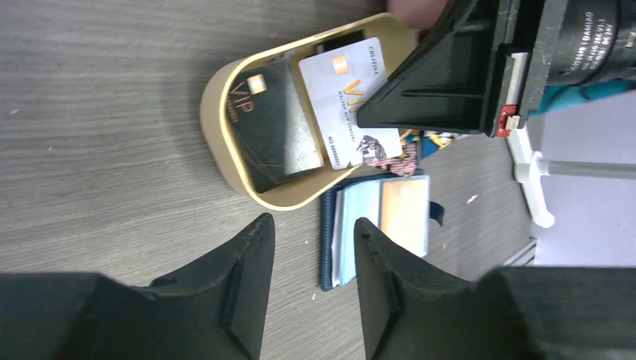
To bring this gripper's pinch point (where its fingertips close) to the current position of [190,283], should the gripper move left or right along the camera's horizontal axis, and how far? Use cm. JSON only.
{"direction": "left", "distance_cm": 2.5}

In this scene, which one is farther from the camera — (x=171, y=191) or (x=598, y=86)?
(x=598, y=86)

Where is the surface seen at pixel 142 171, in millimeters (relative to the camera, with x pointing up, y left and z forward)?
(7, 107, 197)

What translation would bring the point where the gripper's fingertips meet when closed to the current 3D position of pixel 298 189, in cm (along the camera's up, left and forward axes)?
(1.3, 1.2, 9.0)

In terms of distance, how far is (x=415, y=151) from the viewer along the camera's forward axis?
0.322 meters

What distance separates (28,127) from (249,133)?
11.7 cm

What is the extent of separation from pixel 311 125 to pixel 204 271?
188mm

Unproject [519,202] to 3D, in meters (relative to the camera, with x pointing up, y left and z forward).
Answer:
(-0.040, -0.388, 0.619)

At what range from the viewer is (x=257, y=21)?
0.750 feet

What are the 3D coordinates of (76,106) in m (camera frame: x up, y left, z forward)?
(0.040, 0.129, 0.172)

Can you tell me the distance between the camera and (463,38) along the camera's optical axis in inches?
7.32

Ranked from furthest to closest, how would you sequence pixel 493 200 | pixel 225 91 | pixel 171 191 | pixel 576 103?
pixel 493 200
pixel 576 103
pixel 171 191
pixel 225 91

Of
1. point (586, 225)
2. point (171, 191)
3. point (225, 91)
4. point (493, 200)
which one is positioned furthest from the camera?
point (586, 225)

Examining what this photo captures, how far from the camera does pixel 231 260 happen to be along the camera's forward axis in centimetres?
8.9

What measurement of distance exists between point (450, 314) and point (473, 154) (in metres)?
0.473

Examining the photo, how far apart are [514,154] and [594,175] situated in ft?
0.375

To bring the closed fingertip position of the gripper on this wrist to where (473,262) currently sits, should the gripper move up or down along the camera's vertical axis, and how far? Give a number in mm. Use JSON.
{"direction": "down", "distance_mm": 114}

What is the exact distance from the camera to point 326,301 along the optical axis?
319 millimetres

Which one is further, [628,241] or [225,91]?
[628,241]

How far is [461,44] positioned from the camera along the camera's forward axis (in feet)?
0.620

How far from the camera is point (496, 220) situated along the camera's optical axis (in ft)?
1.840

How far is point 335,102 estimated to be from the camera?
226 millimetres

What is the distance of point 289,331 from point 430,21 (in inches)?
11.43

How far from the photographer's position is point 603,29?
16.7 centimetres

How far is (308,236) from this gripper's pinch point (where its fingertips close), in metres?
0.145

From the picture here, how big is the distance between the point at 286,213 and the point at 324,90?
10.6 centimetres

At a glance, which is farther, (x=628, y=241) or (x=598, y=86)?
(x=628, y=241)
